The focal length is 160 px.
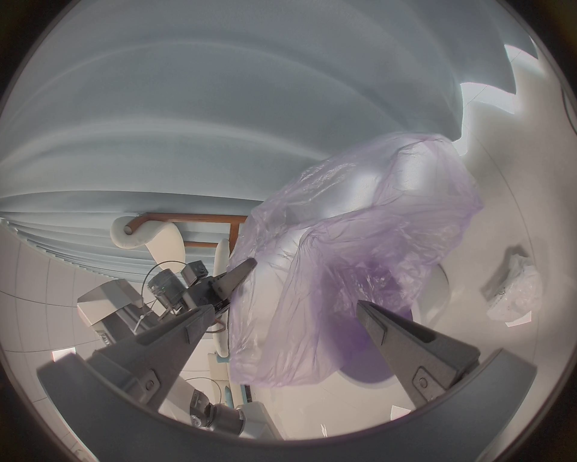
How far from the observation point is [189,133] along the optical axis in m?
0.262

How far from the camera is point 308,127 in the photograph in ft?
0.683

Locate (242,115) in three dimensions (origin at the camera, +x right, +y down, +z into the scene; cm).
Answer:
(-6.1, -15.3, 17.4)

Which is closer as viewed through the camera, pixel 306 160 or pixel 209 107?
pixel 209 107

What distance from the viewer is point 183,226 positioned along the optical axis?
585 millimetres

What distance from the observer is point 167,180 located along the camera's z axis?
0.291 metres

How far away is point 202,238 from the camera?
2.216 ft

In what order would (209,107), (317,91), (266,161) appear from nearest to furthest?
(209,107)
(317,91)
(266,161)

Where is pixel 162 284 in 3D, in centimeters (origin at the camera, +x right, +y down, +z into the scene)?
(-20.5, 8.7, 20.3)

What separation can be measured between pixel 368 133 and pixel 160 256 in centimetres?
86.2

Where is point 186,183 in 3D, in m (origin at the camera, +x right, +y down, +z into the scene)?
(-0.233, -0.110, 0.310)

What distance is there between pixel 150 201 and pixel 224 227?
319mm

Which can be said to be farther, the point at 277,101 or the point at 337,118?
the point at 337,118

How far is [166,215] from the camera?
404mm

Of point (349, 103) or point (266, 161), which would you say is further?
point (266, 161)

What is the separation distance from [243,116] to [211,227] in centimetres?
55.1

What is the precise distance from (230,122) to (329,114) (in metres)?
0.153

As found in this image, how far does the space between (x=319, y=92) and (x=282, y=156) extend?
7.36 inches

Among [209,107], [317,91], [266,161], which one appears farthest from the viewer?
[266,161]

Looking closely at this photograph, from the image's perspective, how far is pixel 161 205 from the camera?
0.384 m

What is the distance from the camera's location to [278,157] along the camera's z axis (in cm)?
36.2

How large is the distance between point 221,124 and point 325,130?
15.6 cm

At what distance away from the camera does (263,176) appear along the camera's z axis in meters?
0.369
